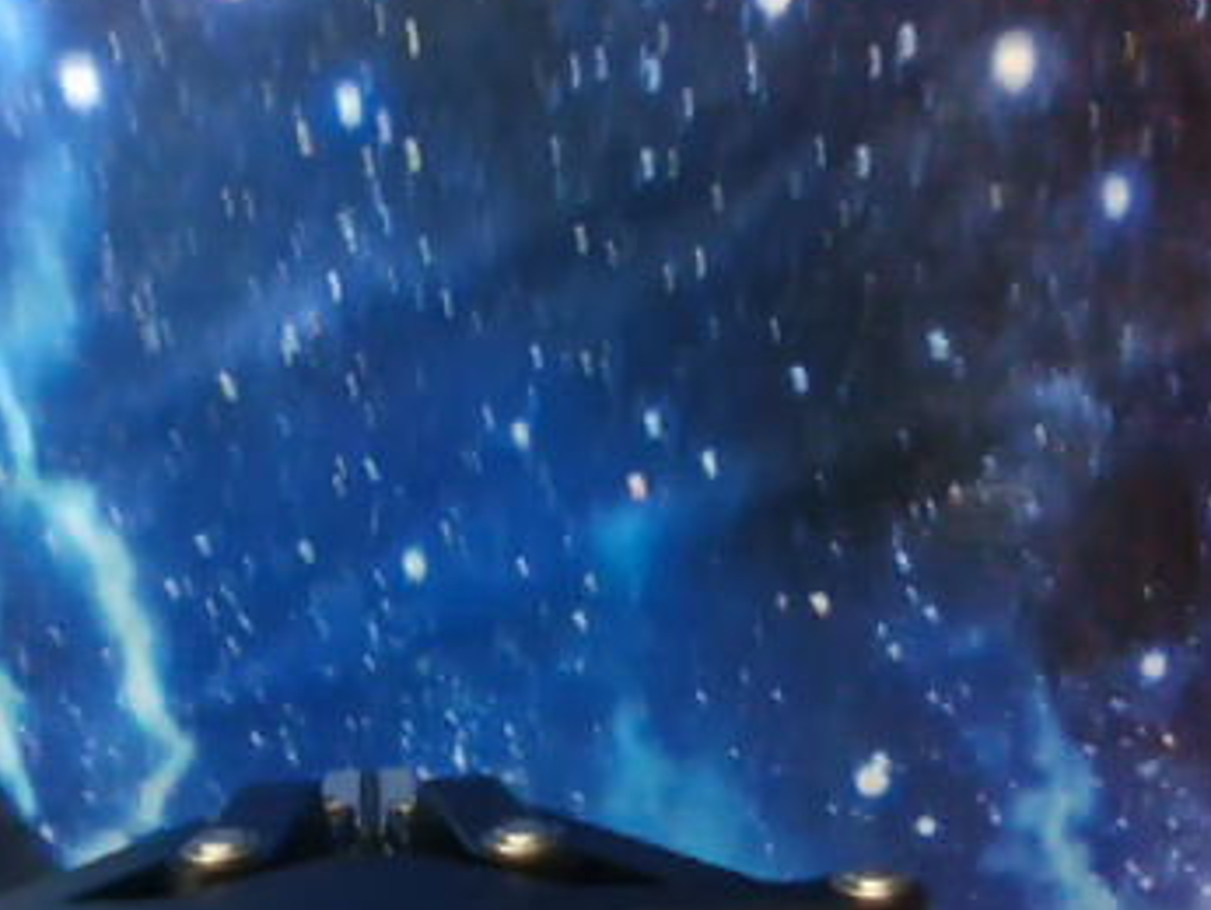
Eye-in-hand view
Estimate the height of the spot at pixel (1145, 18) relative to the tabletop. 0.0 cm
